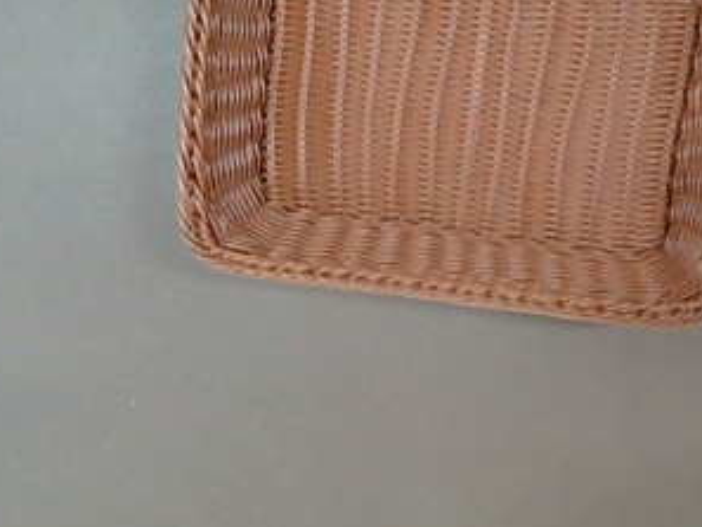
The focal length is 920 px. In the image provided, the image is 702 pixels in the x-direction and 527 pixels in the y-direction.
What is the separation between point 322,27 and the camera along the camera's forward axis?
0.605m

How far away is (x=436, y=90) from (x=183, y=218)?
0.179m

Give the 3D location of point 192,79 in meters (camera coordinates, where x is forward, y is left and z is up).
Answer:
(0.566, 0.091, 0.109)

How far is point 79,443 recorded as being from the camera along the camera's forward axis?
0.690 meters

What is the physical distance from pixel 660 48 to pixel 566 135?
83mm

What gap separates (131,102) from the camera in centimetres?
64.0

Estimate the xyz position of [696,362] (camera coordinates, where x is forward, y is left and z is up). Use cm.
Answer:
(60.9, -23.9, -6.9)

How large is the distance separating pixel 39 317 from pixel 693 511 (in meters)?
0.482

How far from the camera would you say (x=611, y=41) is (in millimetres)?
574

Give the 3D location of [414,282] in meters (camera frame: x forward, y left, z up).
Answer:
(0.569, -0.041, -0.012)

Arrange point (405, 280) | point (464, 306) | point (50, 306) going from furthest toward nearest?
point (50, 306) → point (464, 306) → point (405, 280)

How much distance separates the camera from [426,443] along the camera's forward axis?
650 millimetres

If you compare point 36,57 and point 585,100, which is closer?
point 585,100

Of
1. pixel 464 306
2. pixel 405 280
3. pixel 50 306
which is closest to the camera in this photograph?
pixel 405 280

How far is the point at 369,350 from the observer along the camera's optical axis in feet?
2.114

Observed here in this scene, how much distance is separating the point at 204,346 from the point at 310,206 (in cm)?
12.6

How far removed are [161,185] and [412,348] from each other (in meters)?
0.202

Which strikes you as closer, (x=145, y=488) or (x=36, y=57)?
(x=36, y=57)

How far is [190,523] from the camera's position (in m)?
0.689

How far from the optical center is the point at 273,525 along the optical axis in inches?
26.77

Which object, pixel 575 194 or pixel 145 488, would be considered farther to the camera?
pixel 145 488

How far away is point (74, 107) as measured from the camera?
2.121 feet

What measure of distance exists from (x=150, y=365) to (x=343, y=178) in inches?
7.58
